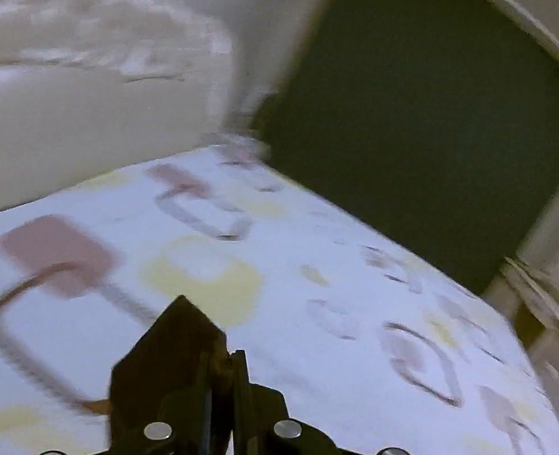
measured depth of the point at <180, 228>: 75.8 cm
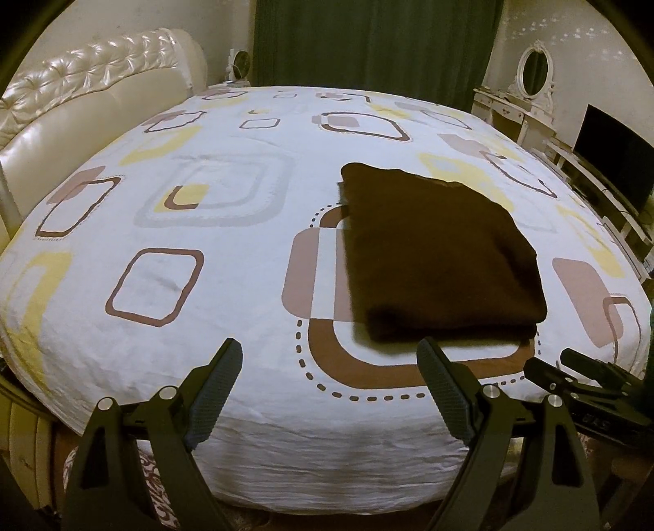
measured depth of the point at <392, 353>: 19.8 cm
